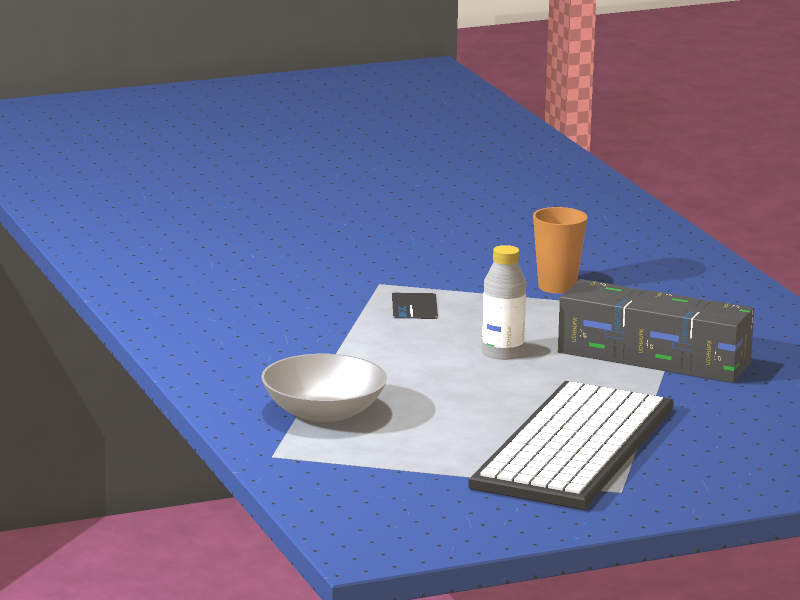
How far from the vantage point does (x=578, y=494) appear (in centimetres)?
333.5

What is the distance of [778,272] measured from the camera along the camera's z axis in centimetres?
601.8

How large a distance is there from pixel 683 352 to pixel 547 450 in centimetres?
31.5

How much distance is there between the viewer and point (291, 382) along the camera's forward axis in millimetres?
3596

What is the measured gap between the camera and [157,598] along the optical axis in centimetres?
467.2

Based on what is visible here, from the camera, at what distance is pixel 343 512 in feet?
10.880

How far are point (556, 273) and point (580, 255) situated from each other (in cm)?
3.8

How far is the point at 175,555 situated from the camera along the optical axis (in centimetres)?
481.0

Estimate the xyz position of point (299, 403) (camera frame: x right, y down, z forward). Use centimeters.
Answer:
(-11.0, 11.3, 349.7)

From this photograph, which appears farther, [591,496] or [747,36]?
[747,36]

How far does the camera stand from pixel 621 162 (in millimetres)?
6620

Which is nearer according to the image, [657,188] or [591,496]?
[591,496]

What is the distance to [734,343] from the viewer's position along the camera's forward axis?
3651 mm

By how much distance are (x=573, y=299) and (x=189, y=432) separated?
0.492 meters

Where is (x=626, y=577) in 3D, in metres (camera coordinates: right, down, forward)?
(0.338, 0.414, 4.768)

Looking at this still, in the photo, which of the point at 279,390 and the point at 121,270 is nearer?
the point at 279,390

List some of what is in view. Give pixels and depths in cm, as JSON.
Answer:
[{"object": "card", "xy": [414, 306], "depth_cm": 387.8}, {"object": "bowl", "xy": [324, 385], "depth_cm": 360.7}]

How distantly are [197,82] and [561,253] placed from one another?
3.290ft
